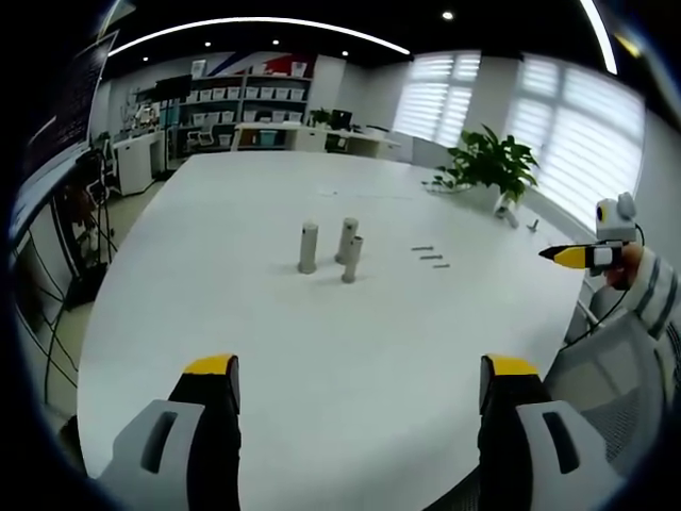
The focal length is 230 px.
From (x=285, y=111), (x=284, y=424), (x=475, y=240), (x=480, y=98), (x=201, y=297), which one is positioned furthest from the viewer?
(x=285, y=111)

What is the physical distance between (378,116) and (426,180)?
4.13 meters

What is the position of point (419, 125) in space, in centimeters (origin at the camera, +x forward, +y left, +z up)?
(318.3, -107.2, 227.2)

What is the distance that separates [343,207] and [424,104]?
3.75 meters

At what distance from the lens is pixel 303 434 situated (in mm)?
134

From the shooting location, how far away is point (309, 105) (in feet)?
13.42

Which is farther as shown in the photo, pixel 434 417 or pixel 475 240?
pixel 475 240

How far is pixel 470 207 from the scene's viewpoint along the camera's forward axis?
800mm

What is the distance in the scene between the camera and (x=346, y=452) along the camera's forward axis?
12.8 cm

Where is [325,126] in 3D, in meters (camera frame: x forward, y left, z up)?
(2.907, 0.456, 1.999)

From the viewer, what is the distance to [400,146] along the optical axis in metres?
3.10

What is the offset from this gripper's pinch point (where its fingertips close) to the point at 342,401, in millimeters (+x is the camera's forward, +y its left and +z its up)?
(51, 15, -62)

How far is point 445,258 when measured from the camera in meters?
0.40

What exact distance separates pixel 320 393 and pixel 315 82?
5.53m

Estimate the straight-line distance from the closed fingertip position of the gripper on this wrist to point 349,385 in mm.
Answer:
84

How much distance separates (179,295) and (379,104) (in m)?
5.19

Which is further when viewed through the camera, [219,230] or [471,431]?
[219,230]

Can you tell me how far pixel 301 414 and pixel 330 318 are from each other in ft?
0.36

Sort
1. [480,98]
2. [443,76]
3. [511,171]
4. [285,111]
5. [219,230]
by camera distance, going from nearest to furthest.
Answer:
1. [219,230]
2. [511,171]
3. [480,98]
4. [443,76]
5. [285,111]

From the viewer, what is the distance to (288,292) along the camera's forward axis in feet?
0.85

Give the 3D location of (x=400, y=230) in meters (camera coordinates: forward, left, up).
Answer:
(0.459, -0.093, 0.063)

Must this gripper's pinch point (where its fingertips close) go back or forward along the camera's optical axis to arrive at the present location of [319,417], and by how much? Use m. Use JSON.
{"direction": "forward", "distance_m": 0.034}

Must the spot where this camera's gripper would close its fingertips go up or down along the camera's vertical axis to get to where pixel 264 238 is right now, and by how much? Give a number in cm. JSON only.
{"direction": "up", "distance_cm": 9.3}

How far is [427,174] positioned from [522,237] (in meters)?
0.67

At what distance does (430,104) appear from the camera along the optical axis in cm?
290.5

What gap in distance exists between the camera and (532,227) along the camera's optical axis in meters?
0.85

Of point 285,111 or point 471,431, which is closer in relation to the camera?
point 471,431
